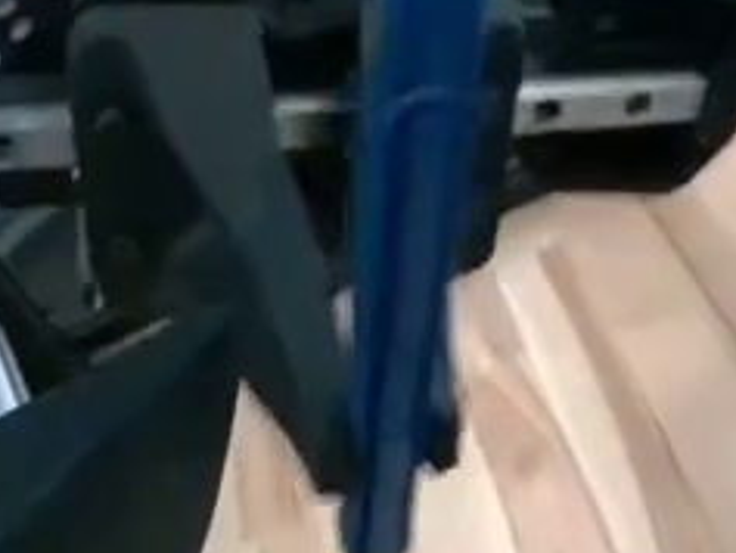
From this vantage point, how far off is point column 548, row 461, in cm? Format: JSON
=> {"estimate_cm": 49.9}
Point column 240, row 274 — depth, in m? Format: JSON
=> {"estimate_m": 0.148}
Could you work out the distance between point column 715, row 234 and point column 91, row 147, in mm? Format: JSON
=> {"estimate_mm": 452}
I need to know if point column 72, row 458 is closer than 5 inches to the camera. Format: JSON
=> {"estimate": true}
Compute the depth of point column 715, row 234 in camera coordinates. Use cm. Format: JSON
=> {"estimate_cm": 55.3}
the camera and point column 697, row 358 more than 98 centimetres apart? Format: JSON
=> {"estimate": false}
